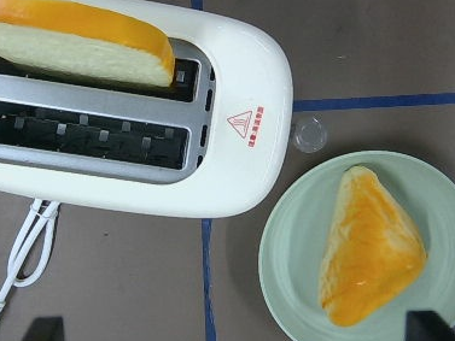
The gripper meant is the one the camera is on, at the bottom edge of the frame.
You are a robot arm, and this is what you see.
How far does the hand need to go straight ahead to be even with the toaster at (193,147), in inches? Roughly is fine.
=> 7
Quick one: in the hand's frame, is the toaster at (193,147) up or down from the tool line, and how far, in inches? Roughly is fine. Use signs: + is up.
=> 1
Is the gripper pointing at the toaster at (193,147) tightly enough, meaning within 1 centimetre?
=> no
